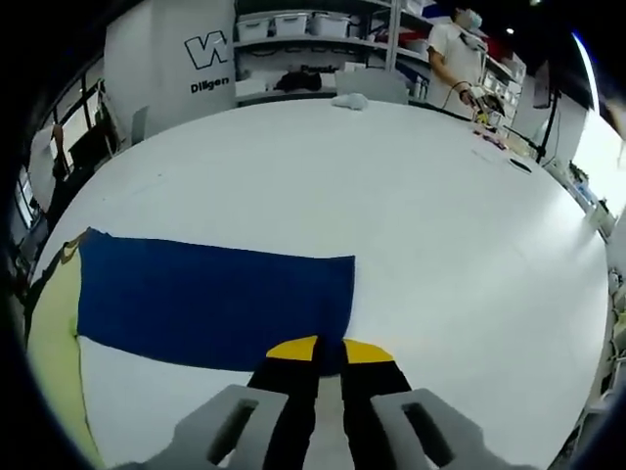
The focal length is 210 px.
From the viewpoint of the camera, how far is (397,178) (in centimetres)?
26.4

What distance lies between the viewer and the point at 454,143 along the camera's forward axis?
17.28 inches

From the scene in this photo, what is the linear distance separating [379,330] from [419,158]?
1.052 feet

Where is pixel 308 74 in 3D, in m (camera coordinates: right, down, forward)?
(-0.139, -1.531, 1.385)

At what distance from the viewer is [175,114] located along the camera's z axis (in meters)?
1.549

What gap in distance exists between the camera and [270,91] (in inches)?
54.78

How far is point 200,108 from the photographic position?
1645 millimetres

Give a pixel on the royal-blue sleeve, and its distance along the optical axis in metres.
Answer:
(209, 304), 0.131 metres

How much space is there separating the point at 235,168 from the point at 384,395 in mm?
319

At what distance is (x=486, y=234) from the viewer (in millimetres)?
195

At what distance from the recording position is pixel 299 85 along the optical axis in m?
1.448

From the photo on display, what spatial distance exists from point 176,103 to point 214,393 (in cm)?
271.8

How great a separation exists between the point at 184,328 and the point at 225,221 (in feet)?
0.390

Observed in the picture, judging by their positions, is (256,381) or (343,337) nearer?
(256,381)

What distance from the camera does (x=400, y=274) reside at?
0.522ft

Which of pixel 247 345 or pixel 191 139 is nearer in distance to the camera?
pixel 247 345

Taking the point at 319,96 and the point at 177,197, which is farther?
the point at 319,96

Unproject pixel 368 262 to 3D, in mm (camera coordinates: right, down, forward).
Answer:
(36, 15, 167)
